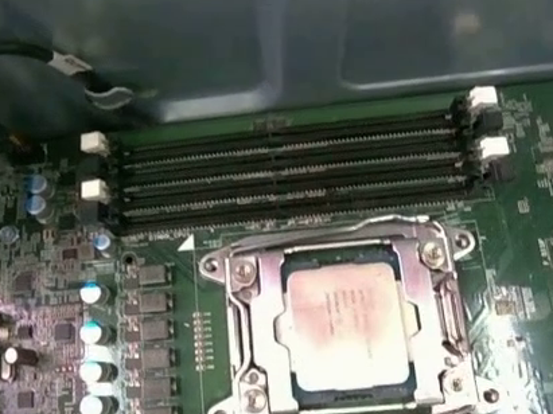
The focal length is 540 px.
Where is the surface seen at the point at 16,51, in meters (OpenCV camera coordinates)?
(-0.084, -0.050, 0.172)

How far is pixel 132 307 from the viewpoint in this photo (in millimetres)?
196

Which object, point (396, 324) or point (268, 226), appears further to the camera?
point (268, 226)

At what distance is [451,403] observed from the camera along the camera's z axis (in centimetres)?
17.8

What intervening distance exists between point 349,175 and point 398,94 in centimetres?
4.0

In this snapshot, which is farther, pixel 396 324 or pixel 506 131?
pixel 506 131

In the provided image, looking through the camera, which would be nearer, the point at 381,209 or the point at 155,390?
the point at 155,390

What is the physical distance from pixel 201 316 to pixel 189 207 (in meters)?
0.043

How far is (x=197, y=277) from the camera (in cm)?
20.0

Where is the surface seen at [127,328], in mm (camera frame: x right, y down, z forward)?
(-56, 46, 194)

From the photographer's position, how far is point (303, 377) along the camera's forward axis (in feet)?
0.591

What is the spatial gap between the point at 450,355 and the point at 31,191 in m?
0.169

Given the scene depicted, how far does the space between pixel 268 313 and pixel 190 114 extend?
90 millimetres

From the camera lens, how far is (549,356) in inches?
7.37

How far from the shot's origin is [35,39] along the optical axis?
17.4 cm

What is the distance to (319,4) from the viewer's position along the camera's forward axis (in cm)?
17.3

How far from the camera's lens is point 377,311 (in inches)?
7.35

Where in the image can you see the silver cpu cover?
[253,332]
